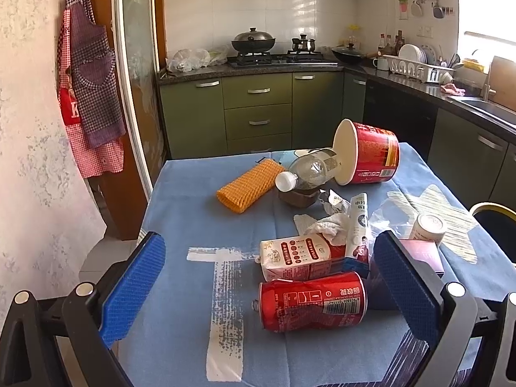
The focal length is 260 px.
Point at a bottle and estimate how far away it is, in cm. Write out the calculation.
Pixel: (310, 171)
Opposite edges: (300, 156), (314, 188)
Apparent span = √((314 − 300)² + (188 − 156)²) = 35 px
Physical span ≈ 6.3 cm
Depth = focal length × physical span ÷ apparent span = 260 × 6.3 ÷ 35 = 46.8 cm
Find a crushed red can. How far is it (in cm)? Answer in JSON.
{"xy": [334, 301], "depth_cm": 22.3}
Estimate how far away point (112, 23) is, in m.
0.787
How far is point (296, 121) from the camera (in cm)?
181.3
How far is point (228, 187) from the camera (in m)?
0.477
